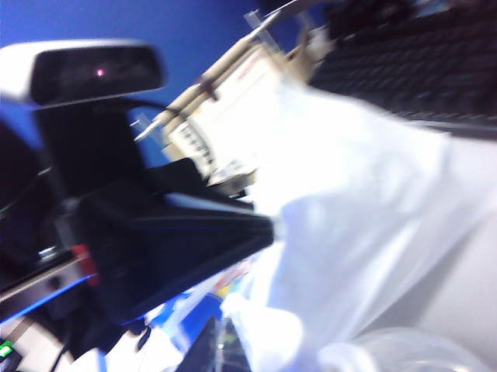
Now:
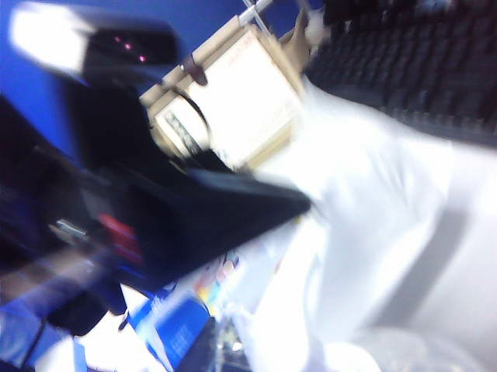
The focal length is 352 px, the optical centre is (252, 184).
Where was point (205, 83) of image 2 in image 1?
[216, 100]
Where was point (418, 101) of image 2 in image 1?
[418, 103]
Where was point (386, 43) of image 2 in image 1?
[386, 53]
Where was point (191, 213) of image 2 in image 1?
moved
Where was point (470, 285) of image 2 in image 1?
[477, 268]
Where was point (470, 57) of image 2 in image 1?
[464, 59]
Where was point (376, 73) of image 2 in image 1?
[377, 80]
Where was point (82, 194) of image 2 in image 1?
moved
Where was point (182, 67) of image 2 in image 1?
[195, 85]
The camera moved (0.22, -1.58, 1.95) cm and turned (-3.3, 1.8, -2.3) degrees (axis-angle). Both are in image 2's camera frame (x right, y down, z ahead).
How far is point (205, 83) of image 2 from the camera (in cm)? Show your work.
Match in image 1: (216, 100)
Lens distortion: small
Without the rotation = (216, 100) rotated by (3.3, -1.8, 2.3) degrees = (208, 76)
Shift in y = 76 - 83 = -7 px, too small to triangulate
Estimated depth ≈ 43.3 cm
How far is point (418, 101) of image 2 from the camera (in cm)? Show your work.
Match in image 1: (418, 103)
Lens distortion: small
Without the rotation = (418, 103) rotated by (3.3, -1.8, 2.3) degrees = (410, 89)
Shift in y = 89 - 101 = -12 px
Pixels from centre = 89 - 184 = -95 px
Depth = (focal length · move down - pixels from centre · move ahead) / shift = (352 · (-1.58) - (-95) · 1.95) / (-12) = (-556.16 - (-185.25)) / (-12) = -370.91 / (-12) = 30.9 cm
